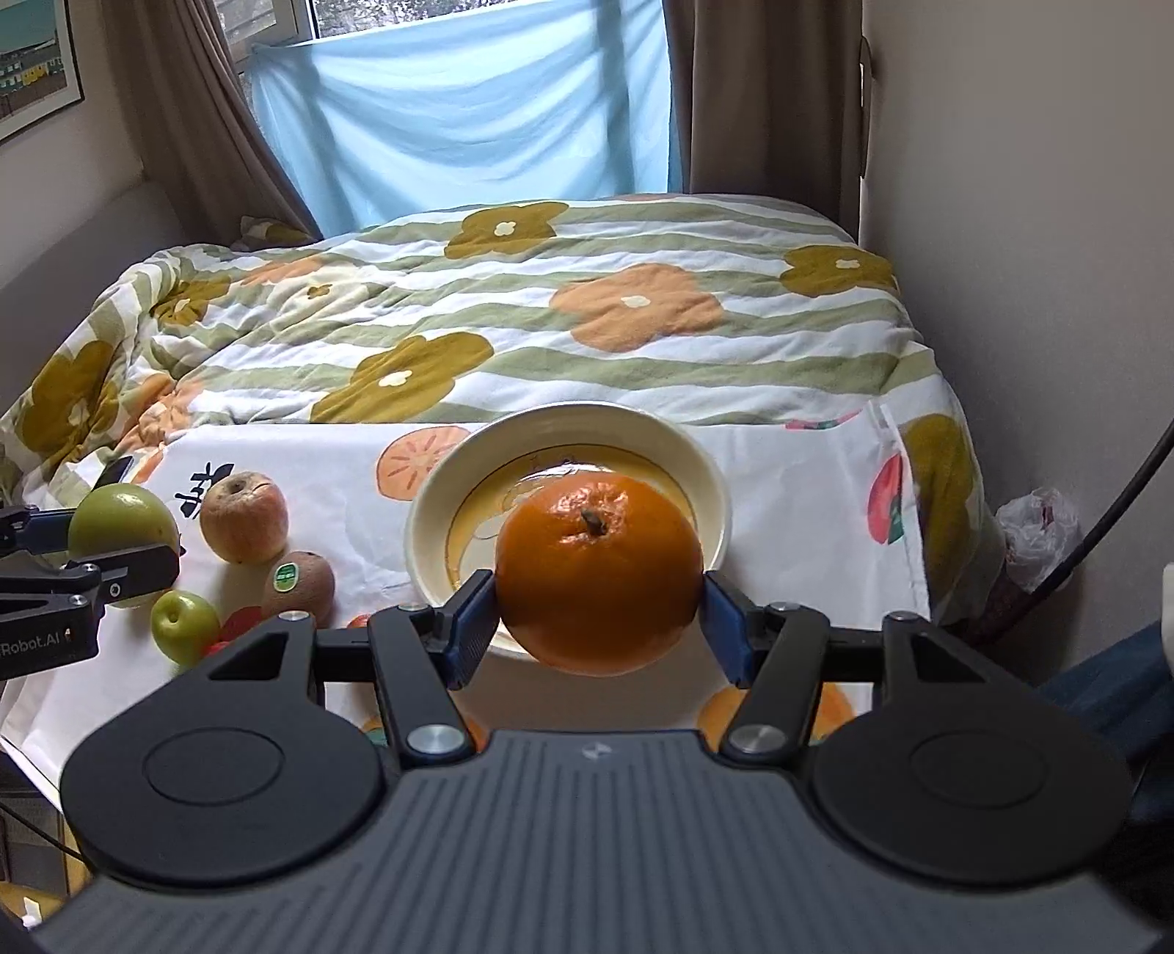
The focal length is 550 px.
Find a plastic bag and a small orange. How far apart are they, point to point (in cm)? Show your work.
Plastic bag: at (1041, 525), depth ≈ 58.4 cm
Small orange: at (596, 568), depth ≈ 11.9 cm
Gap across the image ≈ 64.6 cm
Depth gap = 58.4 - 11.9 = 46.5 cm
Total distance = √(gap across the image² + depth gap²) = √(64.6² + 46.5²) = 79.6 cm
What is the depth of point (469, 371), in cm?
79.2
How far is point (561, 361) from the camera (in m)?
0.80
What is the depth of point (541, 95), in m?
1.32
